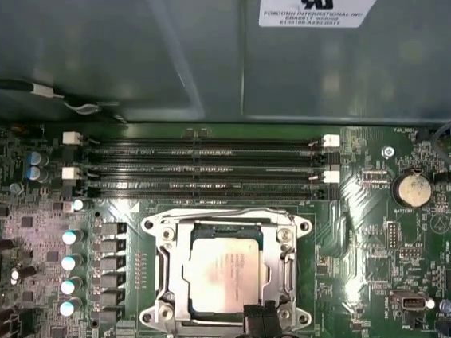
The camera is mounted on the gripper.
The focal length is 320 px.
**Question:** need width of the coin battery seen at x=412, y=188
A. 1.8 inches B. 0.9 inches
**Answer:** B.

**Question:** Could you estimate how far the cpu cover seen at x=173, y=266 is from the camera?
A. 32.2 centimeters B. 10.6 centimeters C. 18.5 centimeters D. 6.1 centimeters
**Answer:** C.

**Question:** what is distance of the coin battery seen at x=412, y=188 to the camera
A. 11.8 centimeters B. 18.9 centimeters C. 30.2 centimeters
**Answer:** B.

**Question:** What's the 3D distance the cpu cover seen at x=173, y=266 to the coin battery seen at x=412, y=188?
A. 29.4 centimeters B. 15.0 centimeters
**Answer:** B.

